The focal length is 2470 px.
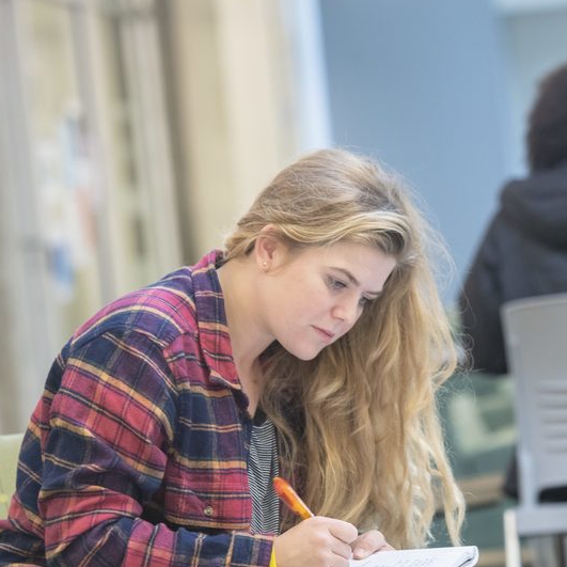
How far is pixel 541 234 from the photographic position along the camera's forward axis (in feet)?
20.1

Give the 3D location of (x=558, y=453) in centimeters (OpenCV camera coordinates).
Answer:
(60, 37, 538)

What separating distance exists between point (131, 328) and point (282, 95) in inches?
348

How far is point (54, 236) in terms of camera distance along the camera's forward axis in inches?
379

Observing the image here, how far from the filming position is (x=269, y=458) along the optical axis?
339cm

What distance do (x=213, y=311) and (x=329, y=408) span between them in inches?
17.4

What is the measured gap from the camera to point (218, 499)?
305 cm

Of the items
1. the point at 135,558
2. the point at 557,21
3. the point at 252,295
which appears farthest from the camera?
the point at 557,21

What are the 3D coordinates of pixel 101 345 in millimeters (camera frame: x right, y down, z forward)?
(-212, 72, 2886)

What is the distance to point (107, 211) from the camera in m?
10.5

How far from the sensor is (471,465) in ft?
29.9

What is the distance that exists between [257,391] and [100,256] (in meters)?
7.24

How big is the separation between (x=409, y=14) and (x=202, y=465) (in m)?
8.27

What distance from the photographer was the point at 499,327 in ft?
20.5

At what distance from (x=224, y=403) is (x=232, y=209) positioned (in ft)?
27.8

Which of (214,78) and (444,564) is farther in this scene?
(214,78)

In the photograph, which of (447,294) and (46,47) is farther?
(46,47)

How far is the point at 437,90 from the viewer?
438 inches

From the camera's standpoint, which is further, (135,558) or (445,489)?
(445,489)

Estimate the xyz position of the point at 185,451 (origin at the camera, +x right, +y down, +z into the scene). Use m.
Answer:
(-0.12, 0.20, 3.00)

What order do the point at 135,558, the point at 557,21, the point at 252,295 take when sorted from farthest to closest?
1. the point at 557,21
2. the point at 252,295
3. the point at 135,558

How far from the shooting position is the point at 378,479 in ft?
11.8

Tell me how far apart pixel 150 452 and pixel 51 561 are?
175 mm
